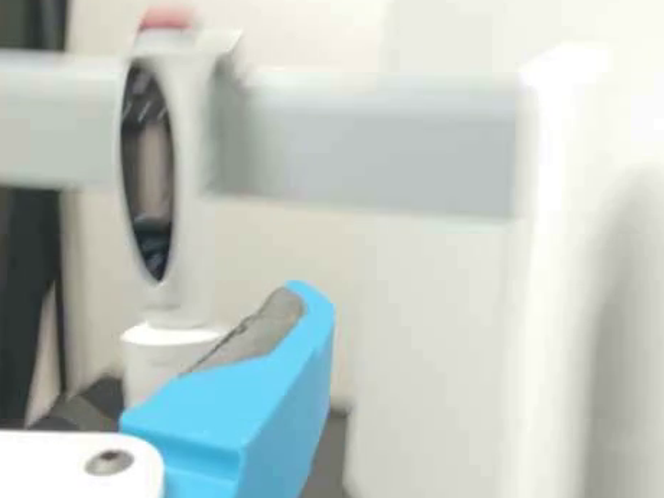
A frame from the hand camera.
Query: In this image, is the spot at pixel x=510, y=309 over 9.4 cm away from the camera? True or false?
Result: true
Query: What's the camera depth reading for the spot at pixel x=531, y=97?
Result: 22.4 cm
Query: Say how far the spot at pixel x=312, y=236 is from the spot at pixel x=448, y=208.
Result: 81.8 cm
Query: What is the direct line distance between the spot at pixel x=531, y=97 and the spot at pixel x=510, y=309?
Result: 7.5 cm
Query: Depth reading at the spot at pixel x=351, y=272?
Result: 103.6 cm
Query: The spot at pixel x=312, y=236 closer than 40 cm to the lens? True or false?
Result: false
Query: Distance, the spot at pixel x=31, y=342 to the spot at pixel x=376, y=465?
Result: 92.7 cm
